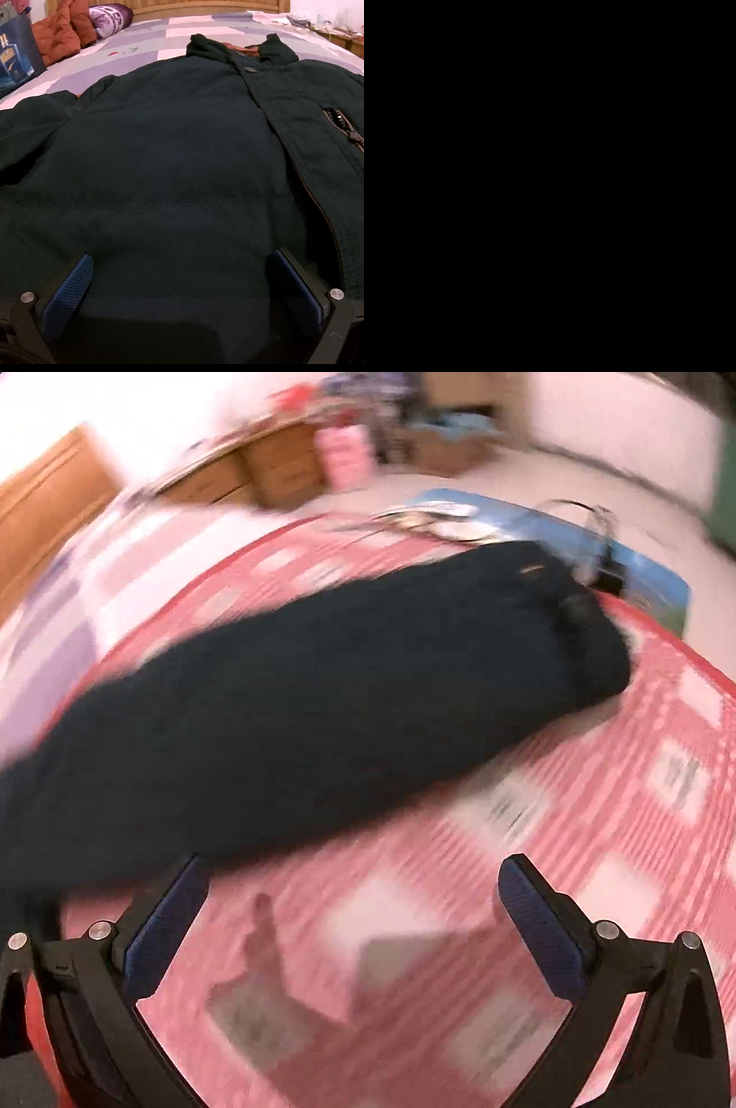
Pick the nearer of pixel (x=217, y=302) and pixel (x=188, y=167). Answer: Pixel (x=217, y=302).
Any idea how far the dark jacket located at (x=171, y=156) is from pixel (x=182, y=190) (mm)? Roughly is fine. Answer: Approx. 27mm.
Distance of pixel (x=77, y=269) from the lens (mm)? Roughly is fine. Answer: Approx. 73mm.
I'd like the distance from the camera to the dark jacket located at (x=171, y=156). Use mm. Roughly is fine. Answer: Approx. 123mm.
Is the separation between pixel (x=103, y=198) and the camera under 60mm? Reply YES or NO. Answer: NO.
